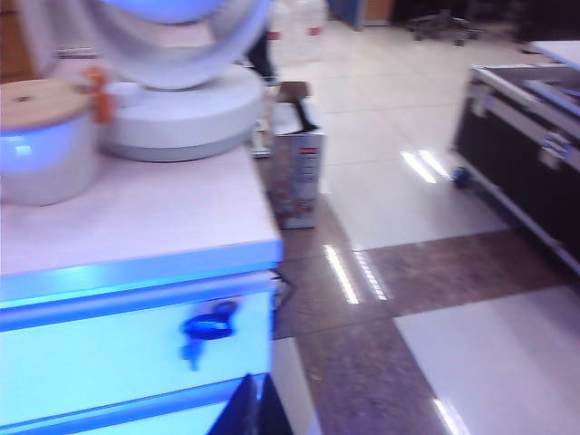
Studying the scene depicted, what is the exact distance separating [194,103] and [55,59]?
1.387 ft

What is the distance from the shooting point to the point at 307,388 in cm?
104.2

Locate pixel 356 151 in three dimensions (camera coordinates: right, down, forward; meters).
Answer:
(0.312, -0.328, 2.097)

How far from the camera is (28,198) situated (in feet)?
1.139

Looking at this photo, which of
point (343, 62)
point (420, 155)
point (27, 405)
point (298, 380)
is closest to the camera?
point (27, 405)

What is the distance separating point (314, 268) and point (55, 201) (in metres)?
1.082

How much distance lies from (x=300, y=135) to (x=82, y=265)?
3.544ft

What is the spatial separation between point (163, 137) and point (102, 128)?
0.058 metres

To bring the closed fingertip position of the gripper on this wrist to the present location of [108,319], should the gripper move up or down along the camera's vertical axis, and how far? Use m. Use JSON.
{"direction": "down", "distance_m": 0.047}

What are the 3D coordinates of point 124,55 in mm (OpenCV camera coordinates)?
(-183, -172, 445)

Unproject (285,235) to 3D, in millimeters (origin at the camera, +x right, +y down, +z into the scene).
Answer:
(-38, 70, 1522)

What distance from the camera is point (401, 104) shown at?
8.670ft

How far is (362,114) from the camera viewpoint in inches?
97.97

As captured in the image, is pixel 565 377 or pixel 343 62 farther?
pixel 343 62

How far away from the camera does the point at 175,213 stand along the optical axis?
35.6 cm

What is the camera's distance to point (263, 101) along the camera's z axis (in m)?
0.471

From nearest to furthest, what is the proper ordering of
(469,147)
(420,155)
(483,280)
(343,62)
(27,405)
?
(27,405)
(483,280)
(469,147)
(420,155)
(343,62)

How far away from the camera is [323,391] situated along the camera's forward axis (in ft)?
3.410

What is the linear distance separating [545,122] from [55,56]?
139.8 cm

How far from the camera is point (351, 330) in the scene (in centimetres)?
119.4

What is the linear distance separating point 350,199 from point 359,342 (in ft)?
2.352

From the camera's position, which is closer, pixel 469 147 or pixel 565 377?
pixel 565 377

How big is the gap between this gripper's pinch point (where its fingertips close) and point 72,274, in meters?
0.257

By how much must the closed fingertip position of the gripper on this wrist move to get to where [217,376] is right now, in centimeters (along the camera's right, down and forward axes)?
(-7.0, 12.7, 32.8)

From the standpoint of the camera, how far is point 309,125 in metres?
1.377

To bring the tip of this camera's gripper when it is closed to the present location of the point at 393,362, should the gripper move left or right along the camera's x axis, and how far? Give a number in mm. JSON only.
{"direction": "right", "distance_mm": 275}

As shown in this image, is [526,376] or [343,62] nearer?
[526,376]
